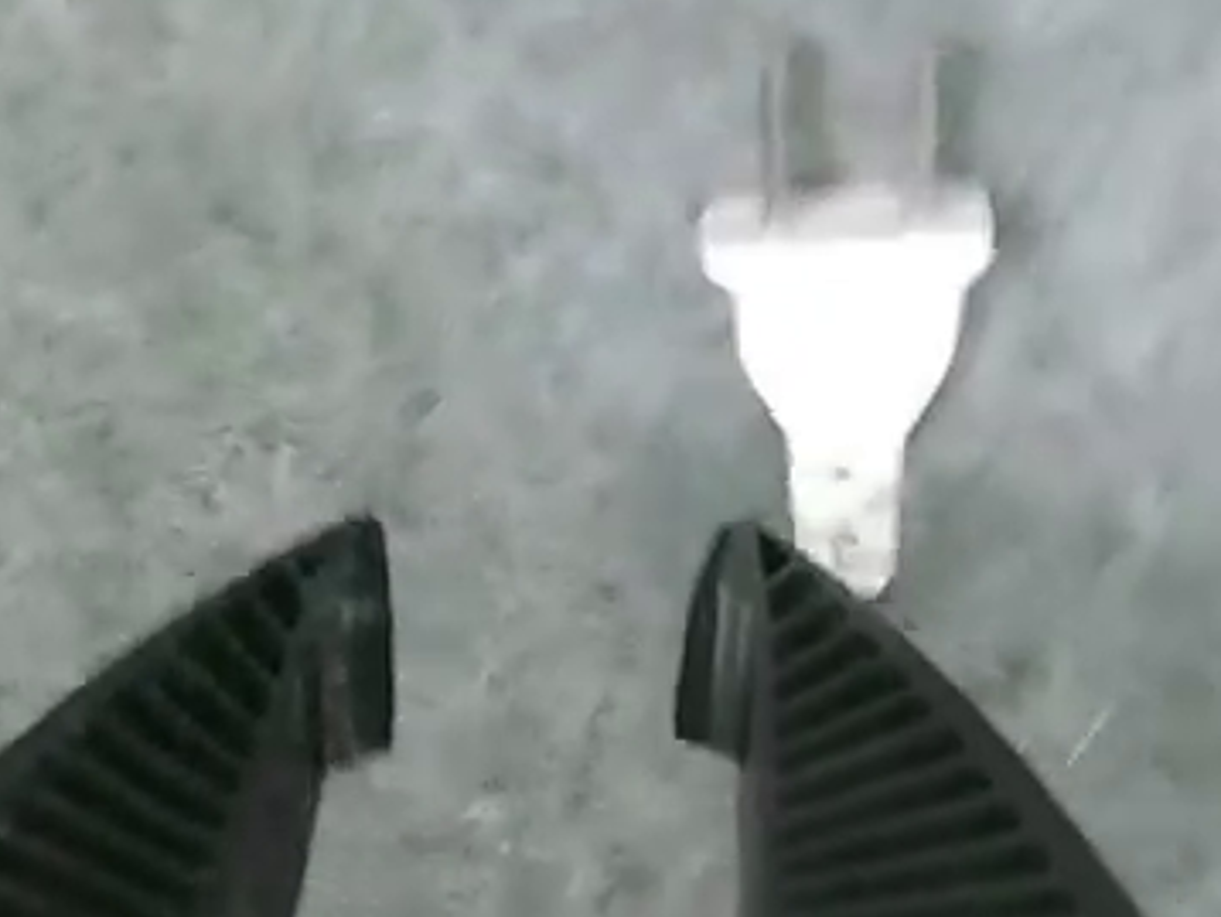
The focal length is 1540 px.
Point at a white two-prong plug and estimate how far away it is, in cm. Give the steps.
Location: (850, 291)
Edges: (701, 255), (961, 337)
Size in pixels = √((961 - 701)² + (337 - 255)²) = 273 px
Actual size ≈ 2.7 cm
Depth = focal length × actual size / size in pixels = 1540 × 2.7 / 273 = 15.2 cm
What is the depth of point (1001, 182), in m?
0.15
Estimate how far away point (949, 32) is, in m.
0.14
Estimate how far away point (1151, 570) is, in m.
0.16
